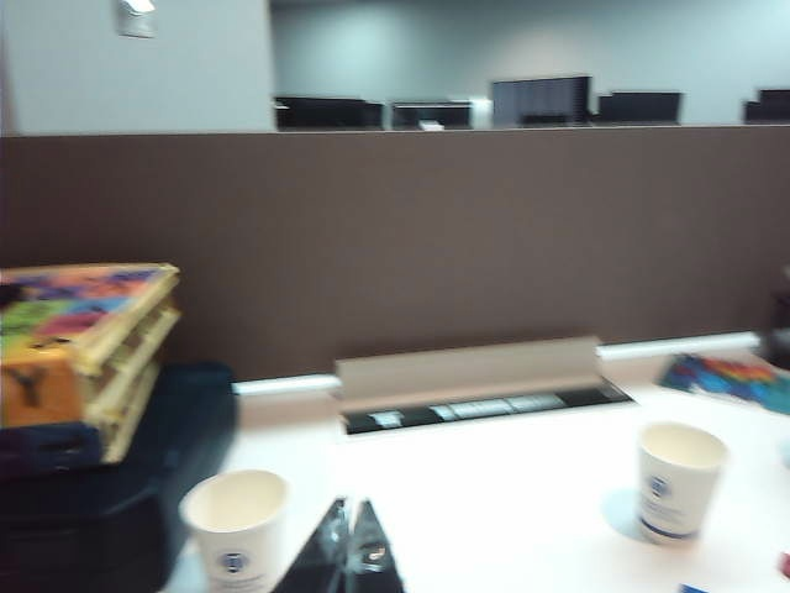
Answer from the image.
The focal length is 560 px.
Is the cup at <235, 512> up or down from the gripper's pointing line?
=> down
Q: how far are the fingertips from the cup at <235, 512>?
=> ~0.382m
